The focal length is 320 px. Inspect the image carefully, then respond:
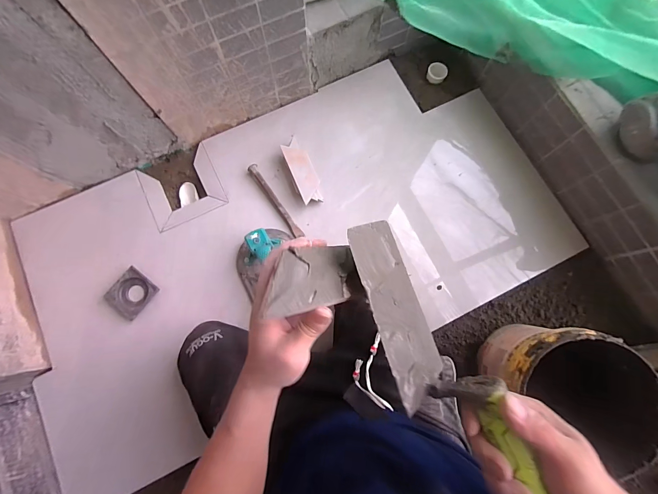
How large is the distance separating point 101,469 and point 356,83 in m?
1.159

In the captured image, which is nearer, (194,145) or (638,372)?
(638,372)

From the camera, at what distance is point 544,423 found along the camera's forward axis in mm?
251

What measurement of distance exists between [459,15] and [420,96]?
0.705ft

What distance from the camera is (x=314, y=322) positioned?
11.20 inches

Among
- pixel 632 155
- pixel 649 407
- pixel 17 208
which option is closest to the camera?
pixel 649 407

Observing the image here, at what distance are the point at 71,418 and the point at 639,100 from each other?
135.9cm

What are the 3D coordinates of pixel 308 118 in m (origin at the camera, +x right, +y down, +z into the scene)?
(-0.058, -0.359, 0.888)

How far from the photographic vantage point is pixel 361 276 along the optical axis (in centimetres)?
29.0

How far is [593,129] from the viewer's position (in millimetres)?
697

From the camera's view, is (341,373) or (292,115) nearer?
(341,373)

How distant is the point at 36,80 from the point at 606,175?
1.148 meters

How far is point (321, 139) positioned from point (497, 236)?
97.6 centimetres

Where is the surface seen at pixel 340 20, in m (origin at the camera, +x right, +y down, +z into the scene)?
(0.029, -0.545, 0.762)

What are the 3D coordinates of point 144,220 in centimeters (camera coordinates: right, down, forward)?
(-48.2, -6.8, 82.7)

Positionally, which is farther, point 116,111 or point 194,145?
point 194,145

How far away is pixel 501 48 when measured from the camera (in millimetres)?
732

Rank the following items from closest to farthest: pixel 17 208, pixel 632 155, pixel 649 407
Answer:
1. pixel 649 407
2. pixel 632 155
3. pixel 17 208

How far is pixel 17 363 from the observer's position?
2.189ft

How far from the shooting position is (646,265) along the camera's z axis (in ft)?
2.344

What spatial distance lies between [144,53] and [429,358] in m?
0.720

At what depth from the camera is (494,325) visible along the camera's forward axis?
78.6 cm

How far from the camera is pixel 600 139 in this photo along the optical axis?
2.274 ft
